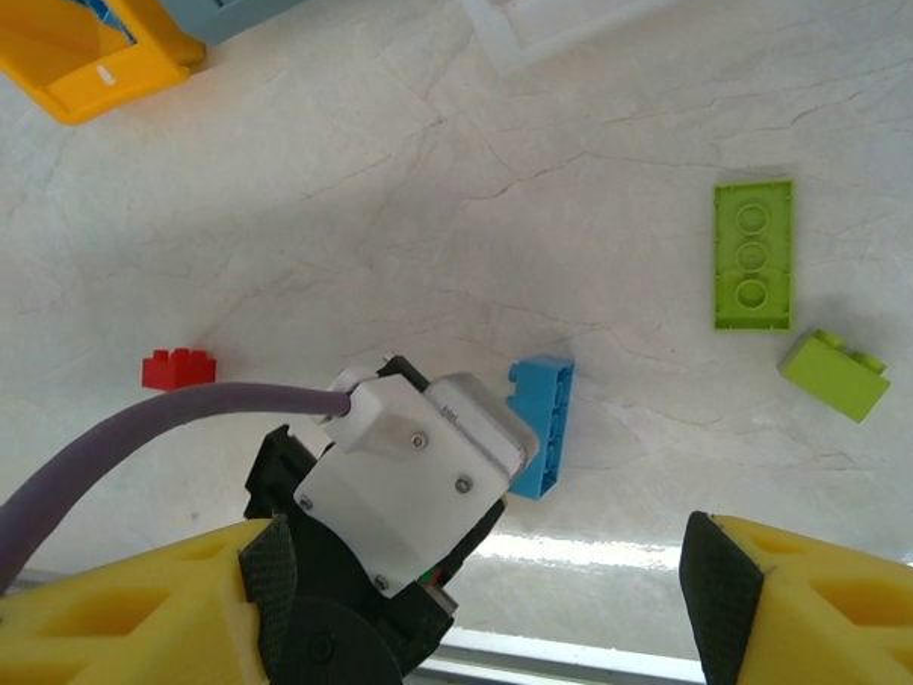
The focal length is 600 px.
Would a leftward move of the gripper carry it toward the orange-yellow container @ (x=82, y=83)? True or false?
true
Hey, quick one: is the red lego @ (x=183, y=368) or the long blue lego @ (x=541, y=378) farther from the gripper's fingertips?
the red lego
To bring the orange-yellow container @ (x=82, y=83) over to the long blue lego @ (x=541, y=378), does the robot need to move it down or up in the image?
down
